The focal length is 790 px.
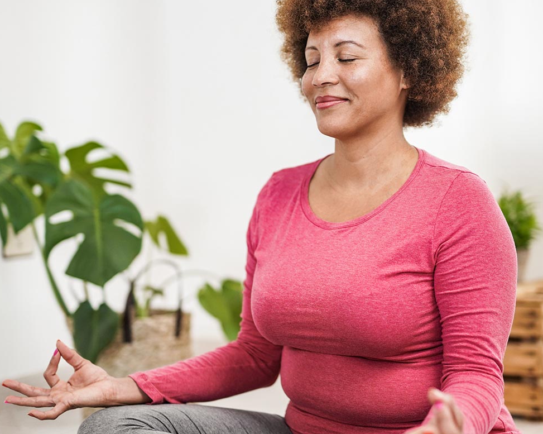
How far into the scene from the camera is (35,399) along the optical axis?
1.29 m

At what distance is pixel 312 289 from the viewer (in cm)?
123

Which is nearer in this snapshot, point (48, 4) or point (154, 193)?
point (48, 4)

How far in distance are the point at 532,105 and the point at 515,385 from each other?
96 cm

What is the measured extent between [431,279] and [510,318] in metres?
0.13

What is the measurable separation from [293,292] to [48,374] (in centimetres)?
43

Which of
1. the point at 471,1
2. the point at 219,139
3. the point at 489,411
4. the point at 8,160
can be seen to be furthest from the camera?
the point at 219,139

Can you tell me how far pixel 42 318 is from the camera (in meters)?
2.70

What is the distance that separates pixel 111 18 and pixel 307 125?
2.80 feet

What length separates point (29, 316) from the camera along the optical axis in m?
2.64

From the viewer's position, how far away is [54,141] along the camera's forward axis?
110 inches

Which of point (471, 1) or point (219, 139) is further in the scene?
point (219, 139)

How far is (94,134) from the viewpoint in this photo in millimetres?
2969

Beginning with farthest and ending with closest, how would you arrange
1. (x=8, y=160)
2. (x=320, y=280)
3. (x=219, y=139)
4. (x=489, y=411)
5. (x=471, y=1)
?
(x=219, y=139), (x=471, y=1), (x=8, y=160), (x=320, y=280), (x=489, y=411)

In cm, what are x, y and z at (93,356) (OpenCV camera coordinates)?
(-50, 39, 222)

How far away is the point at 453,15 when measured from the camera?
137cm

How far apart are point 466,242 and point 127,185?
143 cm

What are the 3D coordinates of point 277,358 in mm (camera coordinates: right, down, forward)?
(11, 268, 1487)

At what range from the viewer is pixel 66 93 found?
282cm

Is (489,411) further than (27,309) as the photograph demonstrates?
No

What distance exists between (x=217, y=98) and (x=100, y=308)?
1.27 meters

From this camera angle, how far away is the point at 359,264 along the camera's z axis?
1.20m

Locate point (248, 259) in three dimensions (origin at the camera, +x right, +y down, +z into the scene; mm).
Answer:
(-43, 81, 1498)
